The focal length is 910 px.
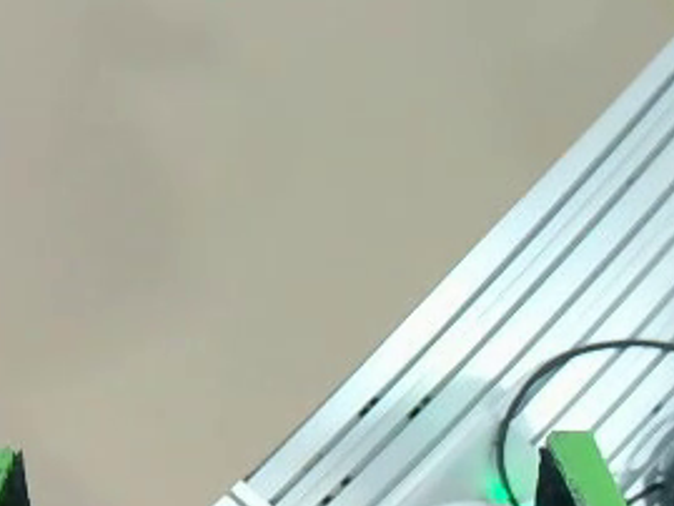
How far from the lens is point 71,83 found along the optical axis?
0.55 meters

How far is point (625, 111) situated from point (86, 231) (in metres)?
0.42

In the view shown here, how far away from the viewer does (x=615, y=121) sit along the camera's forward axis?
2.288 ft

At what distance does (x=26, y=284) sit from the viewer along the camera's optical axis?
0.55 m

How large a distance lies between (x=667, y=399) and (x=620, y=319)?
0.08m

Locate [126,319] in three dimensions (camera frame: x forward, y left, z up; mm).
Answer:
(558, 131, -42)

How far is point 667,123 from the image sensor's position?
0.70 metres

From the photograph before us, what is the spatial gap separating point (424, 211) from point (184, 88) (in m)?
0.17

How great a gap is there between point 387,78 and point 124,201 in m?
0.18

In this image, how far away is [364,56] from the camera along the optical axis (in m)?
0.55

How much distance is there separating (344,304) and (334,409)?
17.7cm

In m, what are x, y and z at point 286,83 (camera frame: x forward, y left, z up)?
(0.550, 0.030, 0.103)

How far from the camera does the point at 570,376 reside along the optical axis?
0.71 meters

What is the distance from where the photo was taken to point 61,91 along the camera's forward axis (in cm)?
54.5

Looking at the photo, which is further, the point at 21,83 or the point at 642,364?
the point at 642,364

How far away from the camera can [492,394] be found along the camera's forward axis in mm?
714

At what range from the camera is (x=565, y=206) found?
702 mm

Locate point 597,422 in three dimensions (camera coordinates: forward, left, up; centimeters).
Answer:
(71.8, -21.4, -13.9)

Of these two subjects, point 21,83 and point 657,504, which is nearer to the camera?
point 21,83

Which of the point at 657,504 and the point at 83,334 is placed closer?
the point at 83,334

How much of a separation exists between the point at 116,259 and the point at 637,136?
41.6 centimetres
